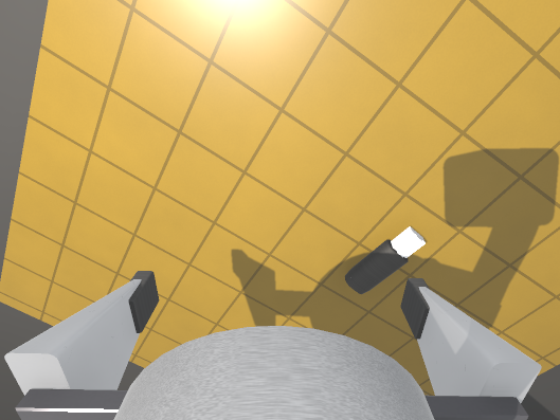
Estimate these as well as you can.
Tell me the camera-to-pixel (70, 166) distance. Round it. 0.20 m
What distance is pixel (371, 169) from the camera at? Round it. 0.17 m
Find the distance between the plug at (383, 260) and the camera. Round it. 0.18 m
